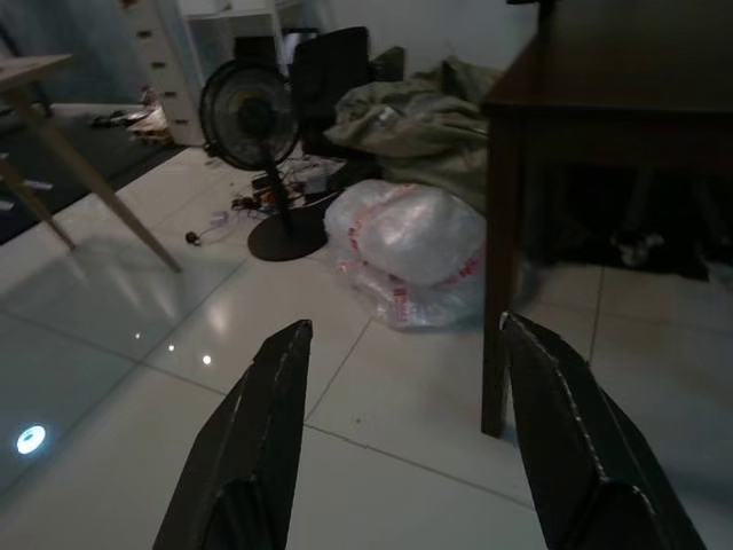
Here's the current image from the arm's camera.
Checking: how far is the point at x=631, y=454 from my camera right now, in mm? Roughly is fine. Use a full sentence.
From the viewpoint of this photo, the point at x=631, y=454 is 71 mm away.
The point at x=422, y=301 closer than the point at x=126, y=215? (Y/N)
Y
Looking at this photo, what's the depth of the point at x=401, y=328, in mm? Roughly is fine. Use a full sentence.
The point at x=401, y=328 lies at roughly 1214 mm from the camera.
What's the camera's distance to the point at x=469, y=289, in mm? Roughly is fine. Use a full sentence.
Looking through the camera, the point at x=469, y=289 is about 1125 mm away.
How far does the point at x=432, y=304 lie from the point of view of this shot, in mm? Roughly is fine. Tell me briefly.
The depth of the point at x=432, y=304 is 1144 mm.
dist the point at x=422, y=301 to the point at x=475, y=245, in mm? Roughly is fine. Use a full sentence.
The vector from the point at x=422, y=301 to the point at x=475, y=245 has a length of 189 mm.
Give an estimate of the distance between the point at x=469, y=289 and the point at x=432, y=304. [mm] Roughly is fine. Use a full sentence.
Going straight from the point at x=469, y=289 to the point at x=432, y=304 covers 96 mm.
